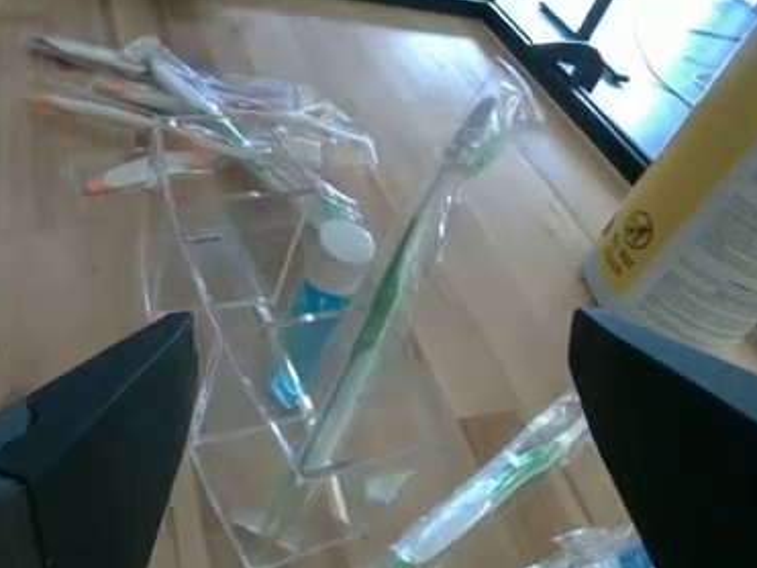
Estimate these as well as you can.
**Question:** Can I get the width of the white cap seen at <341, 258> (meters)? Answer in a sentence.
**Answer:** Side to side, the width of the white cap seen at <341, 258> is about 0.021 meters.

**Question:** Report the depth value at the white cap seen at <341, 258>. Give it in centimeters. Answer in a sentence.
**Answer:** Seen from the camera, the white cap seen at <341, 258> lies at a depth of 24.6 centimeters.

